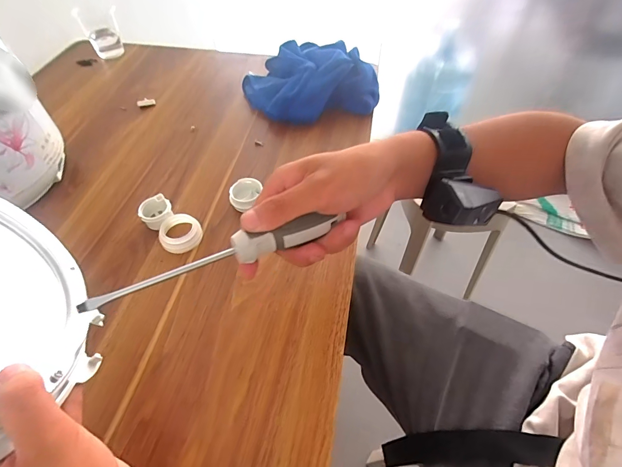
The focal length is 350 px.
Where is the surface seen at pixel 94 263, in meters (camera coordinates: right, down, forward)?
(-0.234, 0.032, 0.379)

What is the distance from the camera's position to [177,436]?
0.279m

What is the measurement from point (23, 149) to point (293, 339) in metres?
0.365

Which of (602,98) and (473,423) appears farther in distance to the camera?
(602,98)

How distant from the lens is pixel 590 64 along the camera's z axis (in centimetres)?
125.6

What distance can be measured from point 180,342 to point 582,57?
5.185 ft

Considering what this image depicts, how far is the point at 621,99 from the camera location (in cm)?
136.1

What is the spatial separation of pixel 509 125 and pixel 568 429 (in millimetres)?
322

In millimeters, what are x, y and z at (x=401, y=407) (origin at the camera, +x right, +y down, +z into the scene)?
(126, 241, 486)

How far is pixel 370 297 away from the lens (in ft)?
1.832

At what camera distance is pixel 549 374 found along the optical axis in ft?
1.391

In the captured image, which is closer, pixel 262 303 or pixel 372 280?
pixel 262 303

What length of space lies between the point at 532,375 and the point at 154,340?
430 millimetres

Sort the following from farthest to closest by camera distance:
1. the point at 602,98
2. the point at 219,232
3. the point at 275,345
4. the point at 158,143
1. the point at 602,98
2. the point at 158,143
3. the point at 219,232
4. the point at 275,345

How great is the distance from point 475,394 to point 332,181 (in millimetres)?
363

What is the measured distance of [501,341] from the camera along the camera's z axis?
18.04 inches

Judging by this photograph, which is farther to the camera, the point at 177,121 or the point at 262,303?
the point at 177,121

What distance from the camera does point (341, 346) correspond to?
322mm

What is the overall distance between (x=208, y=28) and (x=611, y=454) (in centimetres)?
138.1

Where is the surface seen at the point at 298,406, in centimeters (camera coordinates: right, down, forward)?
(-1.1, 14.3, 29.0)

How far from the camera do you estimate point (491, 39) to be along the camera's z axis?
116.8cm

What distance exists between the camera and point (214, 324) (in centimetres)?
33.1

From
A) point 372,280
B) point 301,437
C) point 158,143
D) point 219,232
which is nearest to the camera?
point 301,437
